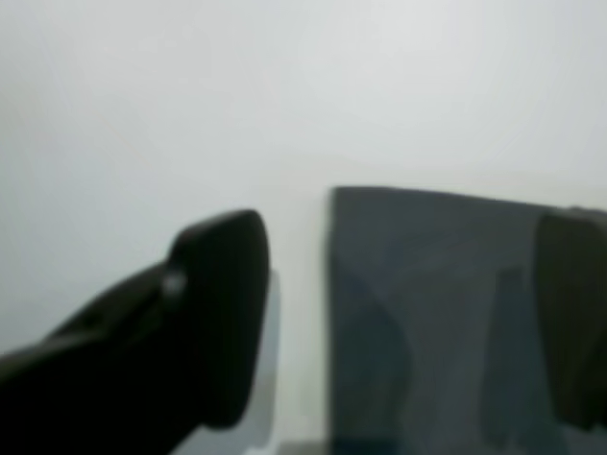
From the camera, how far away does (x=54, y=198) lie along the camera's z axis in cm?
16.3

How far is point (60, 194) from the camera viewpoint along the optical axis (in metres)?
0.163

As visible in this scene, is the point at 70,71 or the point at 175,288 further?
the point at 70,71

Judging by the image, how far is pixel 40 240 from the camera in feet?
0.536

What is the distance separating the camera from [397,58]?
15.2 cm

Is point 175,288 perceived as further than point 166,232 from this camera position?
No

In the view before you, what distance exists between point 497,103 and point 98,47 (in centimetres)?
11.2

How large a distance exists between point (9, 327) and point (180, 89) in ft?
0.271

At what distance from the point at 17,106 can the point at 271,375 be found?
102 millimetres

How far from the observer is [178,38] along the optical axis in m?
0.160

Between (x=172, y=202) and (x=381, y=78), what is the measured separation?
0.069 m

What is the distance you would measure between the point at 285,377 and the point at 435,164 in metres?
0.076

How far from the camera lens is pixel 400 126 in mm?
151

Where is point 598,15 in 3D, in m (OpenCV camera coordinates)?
(0.086, -0.063, 0.144)

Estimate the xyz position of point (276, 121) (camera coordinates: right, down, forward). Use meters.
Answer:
(-0.007, -0.030, 0.156)

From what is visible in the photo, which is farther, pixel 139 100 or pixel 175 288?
pixel 139 100

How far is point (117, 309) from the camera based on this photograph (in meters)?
0.082

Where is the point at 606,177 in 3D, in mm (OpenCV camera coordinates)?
(89, -16, 141)

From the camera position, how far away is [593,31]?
14.4 centimetres

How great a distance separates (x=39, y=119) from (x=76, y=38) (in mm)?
24

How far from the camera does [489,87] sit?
147 mm
